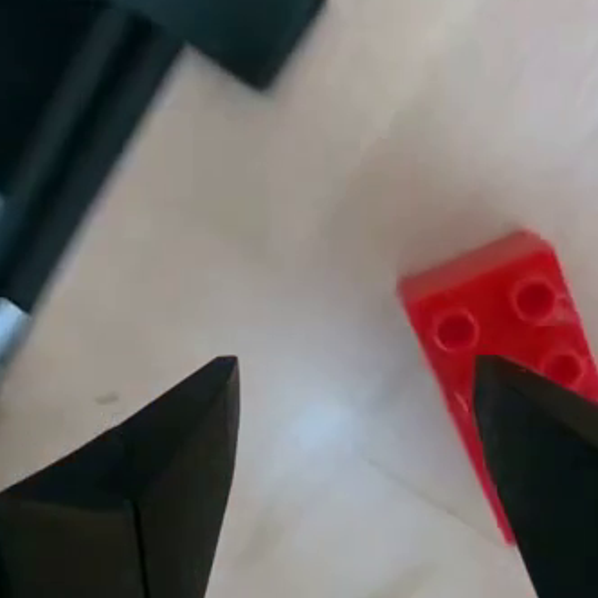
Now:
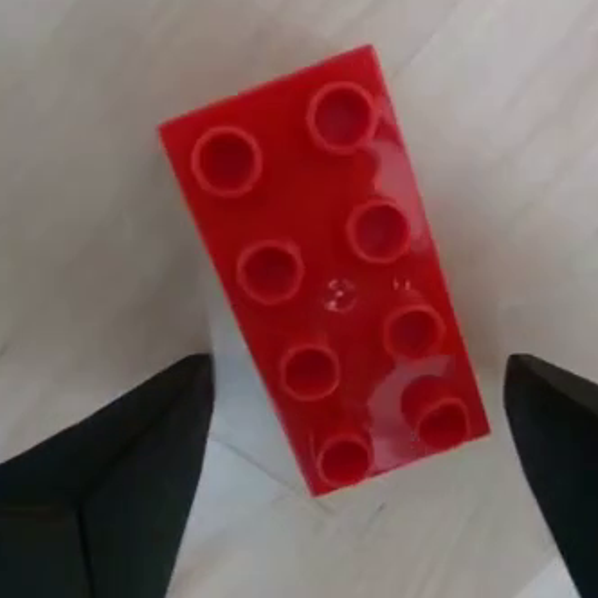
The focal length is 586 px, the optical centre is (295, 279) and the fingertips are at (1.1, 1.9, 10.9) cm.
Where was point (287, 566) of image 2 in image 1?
[478, 588]
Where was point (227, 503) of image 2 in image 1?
[437, 542]
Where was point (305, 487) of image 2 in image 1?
[501, 537]
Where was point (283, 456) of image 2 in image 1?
[482, 513]
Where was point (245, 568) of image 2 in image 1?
[449, 587]
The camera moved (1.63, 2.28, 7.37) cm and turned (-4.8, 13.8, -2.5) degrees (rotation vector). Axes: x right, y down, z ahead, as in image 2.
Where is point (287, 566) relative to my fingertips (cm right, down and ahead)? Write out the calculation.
In image 1: (478, 588)
Lens distortion: small
Without the rotation = (478, 588) rotated by (4.8, -13.8, 2.5) degrees = (316, 521)
Disparity in y = 521 - 566 = -45 px
Pixels from centre = 521 - 279 = 242 px
Depth = (focal length × move down - pixels from centre × move ahead) / disparity = (586 × 2.28 - 242 × 7.37) / (-45) = (1336.08 - 1783.54) / (-45) = -447.46 / (-45) = 9.9 cm
Right of the camera = (x - centre x) × depth / focal length = (287 - 295) × 9.9 / 586 = -0.1 cm
Down from the camera = (y - centre y) × depth / focal length = (566 - 279) × 9.9 / 586 = 4.8 cm
Offset = (right, down, depth) - fingertips = (-0.1, 4.8, 9.9) - (1.1, 1.9, 10.9) = (-1.2, 2.9, -1.0) cm
Would closing now pinch that exact spot? no
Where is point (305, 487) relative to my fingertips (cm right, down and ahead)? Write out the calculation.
In image 1: (501, 537)
Lens distortion: too large to triangulate
Estimated depth ≈ 9.5 cm
Right of the camera = (x - centre x) × depth / focal length = (305 - 295) × 9.5 / 586 = 0.2 cm
Down from the camera = (y - centre y) × depth / focal length = (487 - 279) × 9.5 / 586 = 3.4 cm
Offset = (right, down, depth) - fingertips = (0.2, 3.4, 9.5) - (1.1, 1.9, 10.9) = (-0.9, 1.5, -1.4) cm
Would closing now pinch that exact spot? yes
